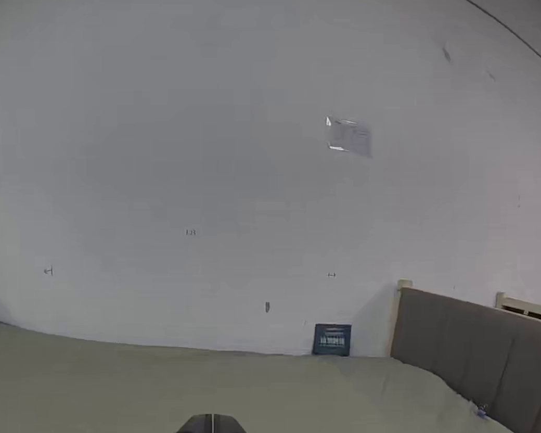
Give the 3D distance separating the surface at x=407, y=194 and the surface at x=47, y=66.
roughly 191cm
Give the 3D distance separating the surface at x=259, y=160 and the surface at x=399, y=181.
roughly 68cm
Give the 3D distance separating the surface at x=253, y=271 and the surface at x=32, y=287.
roughly 101cm
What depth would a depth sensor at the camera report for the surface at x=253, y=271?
Depth: 119cm.
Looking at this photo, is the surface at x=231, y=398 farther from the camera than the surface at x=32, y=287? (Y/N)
N
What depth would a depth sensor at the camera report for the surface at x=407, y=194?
138cm or so.
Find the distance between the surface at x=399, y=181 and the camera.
Around 138cm.
